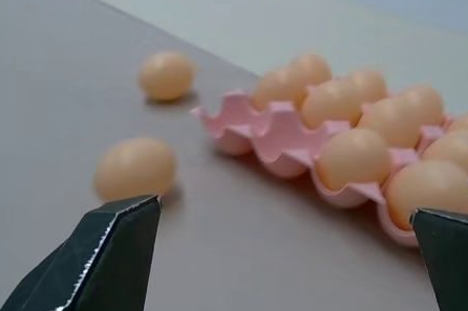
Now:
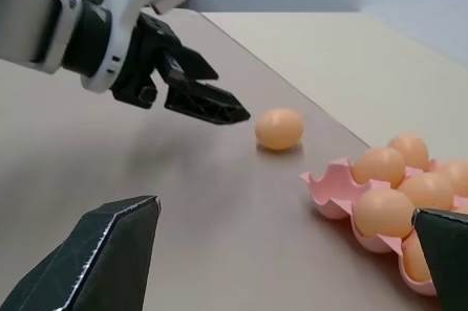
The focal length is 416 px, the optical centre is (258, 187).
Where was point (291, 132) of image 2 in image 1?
[179, 76]
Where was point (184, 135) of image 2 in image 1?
[57, 100]
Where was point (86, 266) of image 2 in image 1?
on the gripper
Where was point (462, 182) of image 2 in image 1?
[367, 89]
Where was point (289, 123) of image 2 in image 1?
[174, 64]
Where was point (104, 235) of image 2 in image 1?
on the gripper
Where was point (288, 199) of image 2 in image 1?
[185, 144]
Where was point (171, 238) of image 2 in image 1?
[44, 205]
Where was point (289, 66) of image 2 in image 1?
[177, 23]
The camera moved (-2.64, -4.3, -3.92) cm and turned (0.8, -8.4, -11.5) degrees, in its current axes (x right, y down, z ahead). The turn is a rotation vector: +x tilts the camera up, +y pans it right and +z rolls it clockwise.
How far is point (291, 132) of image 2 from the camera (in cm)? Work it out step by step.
Same point in image 1: (179, 76)
Lens distortion: small
Without the rotation = (179, 76) rotated by (-0.8, 8.4, 11.5) degrees = (263, 76)
Parallax in y = 76 - 132 = -56 px
Pixels from centre = 76 - 187 = -111 px
Depth = (focal length · move down - pixels from centre · move ahead) / parallax = (416 · (-4.3) - (-111) · (-3.92)) / (-56) = (-1788.8 - 435.12) / (-56) = -2223.92 / (-56) = 39.7 cm
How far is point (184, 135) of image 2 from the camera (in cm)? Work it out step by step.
Same point in image 1: (57, 100)
Lens distortion: small
Without the rotation = (57, 100) rotated by (-0.8, 8.4, 11.5) degrees = (147, 80)
Parallax in y = 80 - 135 = -55 px
Pixels from centre = 80 - 187 = -107 px
Depth = (focal length · move down - pixels from centre · move ahead) / parallax = (416 · (-4.3) - (-107) · (-3.92)) / (-55) = (-1788.8 - 419.44) / (-55) = -2208.24 / (-55) = 40.1 cm
